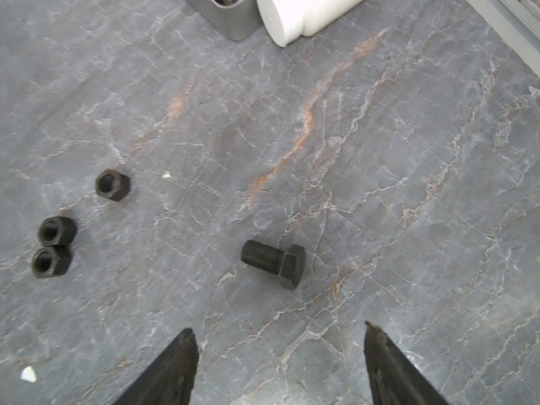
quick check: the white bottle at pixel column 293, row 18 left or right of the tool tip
right
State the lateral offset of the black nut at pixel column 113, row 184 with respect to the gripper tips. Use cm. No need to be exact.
left 13 centimetres
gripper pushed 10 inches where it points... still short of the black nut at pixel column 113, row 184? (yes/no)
no
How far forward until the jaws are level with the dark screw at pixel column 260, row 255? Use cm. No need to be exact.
approx. 6 centimetres
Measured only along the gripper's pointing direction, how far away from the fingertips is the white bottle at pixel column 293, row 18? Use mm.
approx. 147 millimetres
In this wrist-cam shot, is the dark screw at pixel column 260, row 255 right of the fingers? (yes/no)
no
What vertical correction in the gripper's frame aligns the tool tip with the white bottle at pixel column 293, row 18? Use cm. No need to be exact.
up 12 centimetres
